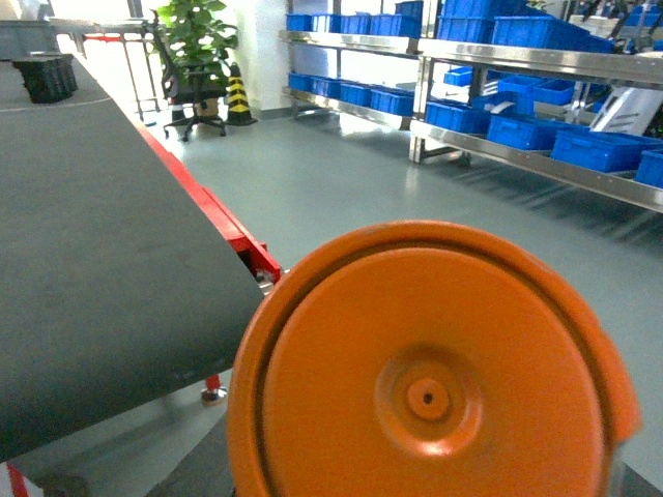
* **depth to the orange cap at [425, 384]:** 0.075 metres
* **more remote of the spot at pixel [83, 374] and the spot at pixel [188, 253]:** the spot at pixel [188, 253]
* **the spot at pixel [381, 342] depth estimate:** 0.075 metres
